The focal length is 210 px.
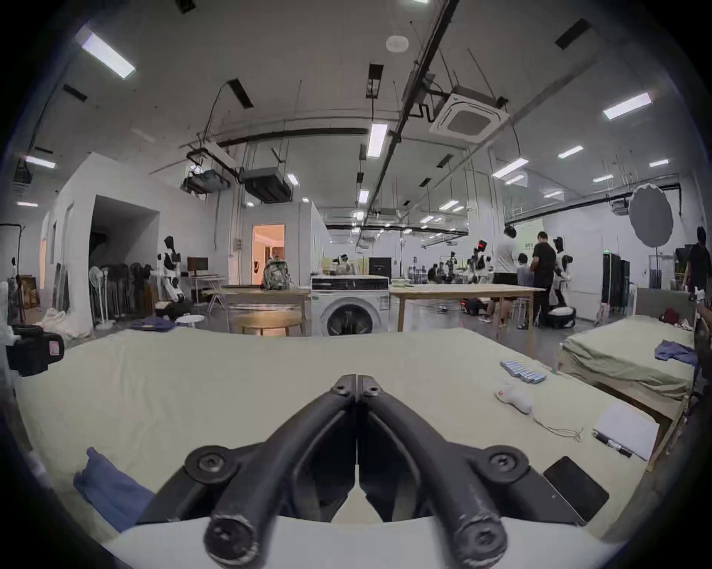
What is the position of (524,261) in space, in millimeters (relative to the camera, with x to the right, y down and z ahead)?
(3096, -426, 3053)

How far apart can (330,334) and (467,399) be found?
1.244 metres

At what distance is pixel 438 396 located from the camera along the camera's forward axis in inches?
19.37

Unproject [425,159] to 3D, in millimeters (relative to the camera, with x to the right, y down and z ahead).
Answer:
(2653, -4744, 6811)

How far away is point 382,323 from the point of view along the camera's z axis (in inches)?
62.61

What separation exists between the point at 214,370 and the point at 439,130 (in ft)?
13.329

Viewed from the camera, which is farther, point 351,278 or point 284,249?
point 284,249

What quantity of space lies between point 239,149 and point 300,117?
287.9cm

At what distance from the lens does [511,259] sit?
9.076 ft

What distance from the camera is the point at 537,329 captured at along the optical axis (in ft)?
8.358

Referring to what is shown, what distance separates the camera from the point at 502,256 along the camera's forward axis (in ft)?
9.351

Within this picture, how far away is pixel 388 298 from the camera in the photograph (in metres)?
1.576

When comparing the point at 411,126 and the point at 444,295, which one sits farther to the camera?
the point at 411,126

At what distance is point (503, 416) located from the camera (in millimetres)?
355

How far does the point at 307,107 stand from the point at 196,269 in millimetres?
4695

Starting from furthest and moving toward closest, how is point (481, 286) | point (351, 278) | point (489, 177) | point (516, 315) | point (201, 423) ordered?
point (489, 177)
point (516, 315)
point (481, 286)
point (351, 278)
point (201, 423)

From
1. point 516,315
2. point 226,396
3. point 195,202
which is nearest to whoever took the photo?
point 226,396

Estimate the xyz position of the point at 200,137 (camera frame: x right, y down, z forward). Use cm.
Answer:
(-378.3, -357.9, 335.0)

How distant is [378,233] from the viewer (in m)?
8.490

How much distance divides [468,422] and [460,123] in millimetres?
3787

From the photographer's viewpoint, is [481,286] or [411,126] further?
[411,126]

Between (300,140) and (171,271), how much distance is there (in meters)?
5.508

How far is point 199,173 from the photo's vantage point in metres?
4.130
